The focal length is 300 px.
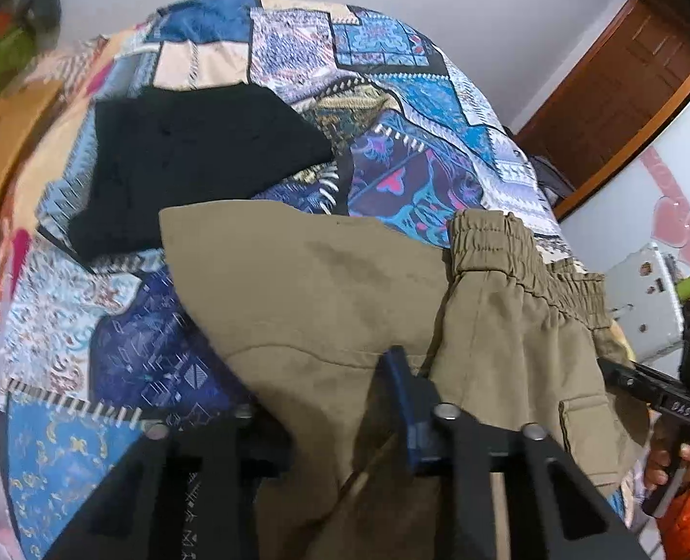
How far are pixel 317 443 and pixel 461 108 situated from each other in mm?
592

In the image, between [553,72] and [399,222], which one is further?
[553,72]

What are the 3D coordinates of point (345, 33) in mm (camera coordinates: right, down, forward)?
(1, -502, 450)

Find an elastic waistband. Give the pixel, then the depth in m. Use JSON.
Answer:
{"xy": [504, 245], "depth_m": 0.162}

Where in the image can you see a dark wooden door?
(625,95)

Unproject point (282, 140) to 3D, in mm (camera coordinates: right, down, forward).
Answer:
(-65, -145, 280)

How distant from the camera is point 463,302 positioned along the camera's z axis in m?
0.140

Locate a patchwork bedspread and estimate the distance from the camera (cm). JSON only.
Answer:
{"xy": [393, 76], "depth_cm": 47.1}

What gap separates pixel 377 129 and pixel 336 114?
0.382 feet

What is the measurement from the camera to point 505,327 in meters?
0.135

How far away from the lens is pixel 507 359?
0.411ft

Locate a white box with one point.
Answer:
(645, 303)

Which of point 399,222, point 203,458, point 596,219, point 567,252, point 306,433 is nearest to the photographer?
point 203,458

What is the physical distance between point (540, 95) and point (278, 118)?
2.374 m

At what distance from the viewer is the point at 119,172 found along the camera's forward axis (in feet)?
0.717

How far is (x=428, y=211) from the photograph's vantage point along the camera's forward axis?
9.61 inches

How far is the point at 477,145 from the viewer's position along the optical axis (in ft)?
1.382

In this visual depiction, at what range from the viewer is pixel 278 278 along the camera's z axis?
0.125 m

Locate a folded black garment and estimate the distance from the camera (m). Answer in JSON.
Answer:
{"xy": [190, 163], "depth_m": 0.255}

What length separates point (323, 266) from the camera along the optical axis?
13.6 centimetres

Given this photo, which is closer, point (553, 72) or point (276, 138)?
point (276, 138)

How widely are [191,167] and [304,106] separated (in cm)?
18.5
